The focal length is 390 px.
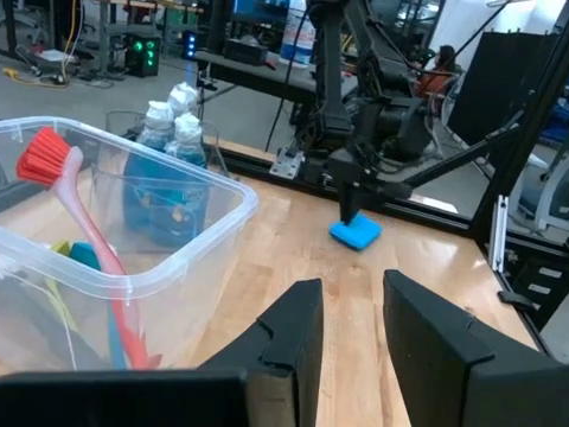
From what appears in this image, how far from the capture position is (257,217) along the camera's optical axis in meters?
0.64

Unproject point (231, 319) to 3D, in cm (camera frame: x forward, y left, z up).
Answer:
(42.1, 5.6, -11.5)

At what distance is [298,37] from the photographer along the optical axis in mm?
1261

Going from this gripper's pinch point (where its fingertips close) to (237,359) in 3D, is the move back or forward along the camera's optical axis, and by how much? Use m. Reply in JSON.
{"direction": "back", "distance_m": 0.047}

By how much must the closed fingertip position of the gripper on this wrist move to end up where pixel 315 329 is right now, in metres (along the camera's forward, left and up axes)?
(-0.028, 0.011, -0.004)

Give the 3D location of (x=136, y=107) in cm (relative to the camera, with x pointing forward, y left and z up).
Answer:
(378.0, 140.3, 101.6)

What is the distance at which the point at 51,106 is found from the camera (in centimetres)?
329.6

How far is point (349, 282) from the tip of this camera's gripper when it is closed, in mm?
433

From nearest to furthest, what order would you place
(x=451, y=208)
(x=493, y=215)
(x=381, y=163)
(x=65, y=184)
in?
(x=65, y=184)
(x=381, y=163)
(x=493, y=215)
(x=451, y=208)

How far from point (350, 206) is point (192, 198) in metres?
0.31

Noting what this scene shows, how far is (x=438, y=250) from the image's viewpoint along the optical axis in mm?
676

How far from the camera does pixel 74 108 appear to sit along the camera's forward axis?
132.15 inches

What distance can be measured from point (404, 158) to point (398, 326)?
51.2 cm

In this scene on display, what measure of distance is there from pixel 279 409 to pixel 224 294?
41.8cm

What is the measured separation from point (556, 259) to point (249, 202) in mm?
718

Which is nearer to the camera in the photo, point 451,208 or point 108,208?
point 108,208

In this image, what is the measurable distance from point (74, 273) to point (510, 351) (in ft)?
0.73

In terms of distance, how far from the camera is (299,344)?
65 mm

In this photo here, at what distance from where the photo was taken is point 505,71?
12.111 feet

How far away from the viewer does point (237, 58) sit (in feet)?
3.74

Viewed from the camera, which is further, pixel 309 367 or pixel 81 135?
pixel 81 135

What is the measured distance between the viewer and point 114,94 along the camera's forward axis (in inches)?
157.76

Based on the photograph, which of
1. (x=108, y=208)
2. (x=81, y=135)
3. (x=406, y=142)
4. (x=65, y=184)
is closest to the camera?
(x=65, y=184)

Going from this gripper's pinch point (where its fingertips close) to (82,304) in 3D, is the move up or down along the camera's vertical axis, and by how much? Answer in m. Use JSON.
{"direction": "down", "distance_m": 0.037}

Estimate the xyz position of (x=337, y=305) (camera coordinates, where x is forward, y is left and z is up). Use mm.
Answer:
(480, -67, -116)

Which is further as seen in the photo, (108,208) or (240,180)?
(240,180)

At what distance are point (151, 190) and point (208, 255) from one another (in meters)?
0.16
